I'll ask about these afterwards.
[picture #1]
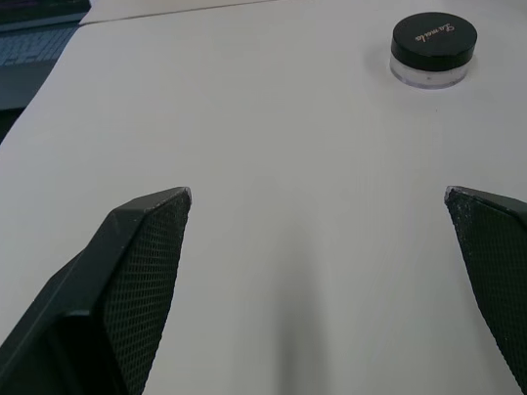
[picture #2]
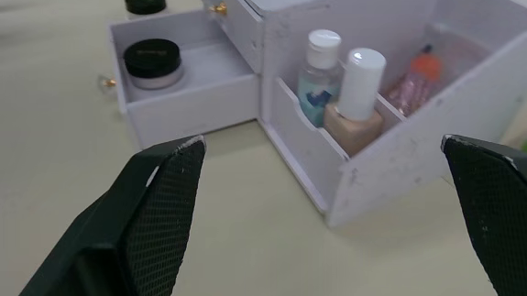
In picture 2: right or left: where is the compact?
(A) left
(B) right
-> A
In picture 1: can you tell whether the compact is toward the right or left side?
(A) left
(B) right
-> B
